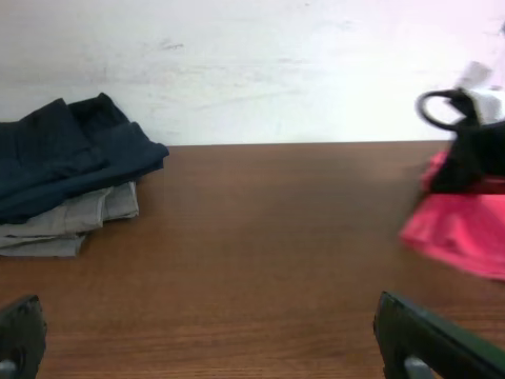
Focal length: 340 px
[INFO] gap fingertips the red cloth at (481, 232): 430 mm
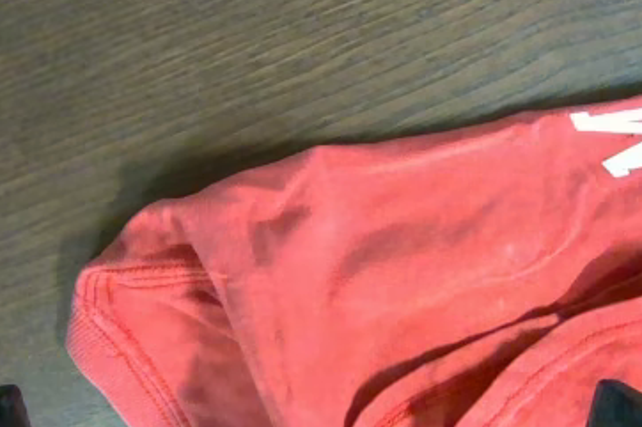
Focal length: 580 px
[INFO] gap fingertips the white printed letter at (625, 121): 163 mm
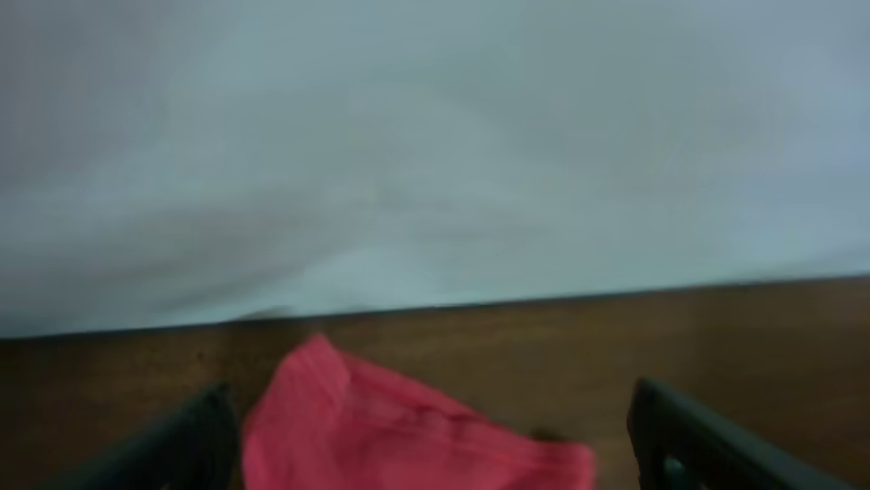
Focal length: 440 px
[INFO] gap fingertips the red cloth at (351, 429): 156 mm
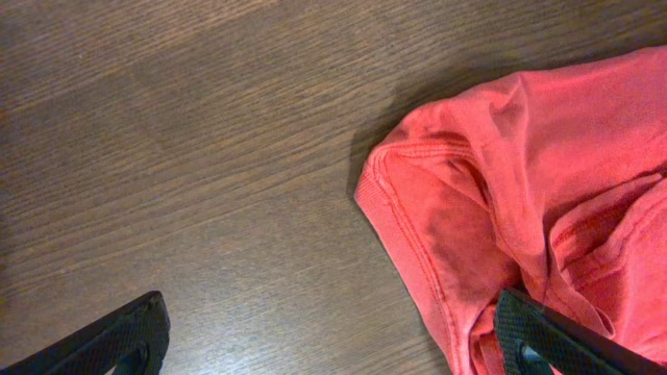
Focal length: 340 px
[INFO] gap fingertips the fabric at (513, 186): 144 mm
